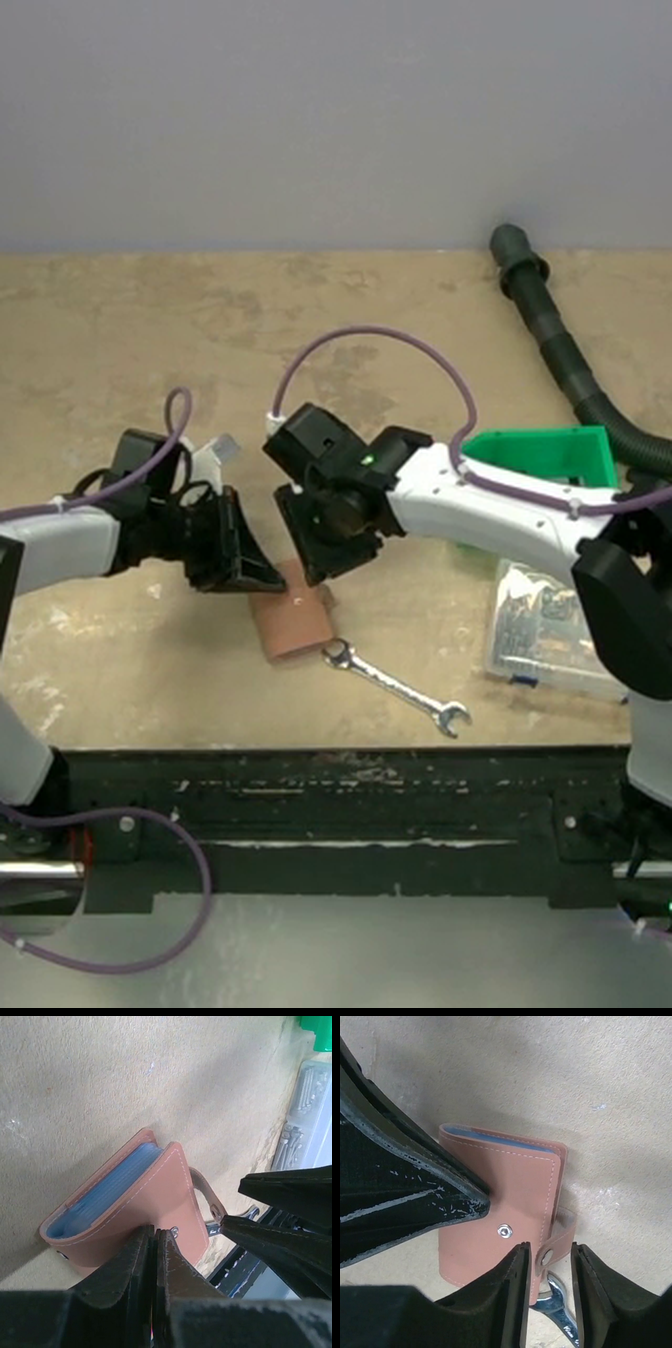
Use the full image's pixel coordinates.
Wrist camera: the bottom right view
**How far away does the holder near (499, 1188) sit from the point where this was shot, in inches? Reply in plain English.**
The holder near (499, 1188) is at a depth of 6.7 in.

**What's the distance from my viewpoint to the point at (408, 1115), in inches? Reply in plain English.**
The depth of the point at (408, 1115) is 7.8 in.

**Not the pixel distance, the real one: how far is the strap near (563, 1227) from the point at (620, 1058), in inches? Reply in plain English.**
The strap near (563, 1227) and the point at (620, 1058) are 4.1 in apart.

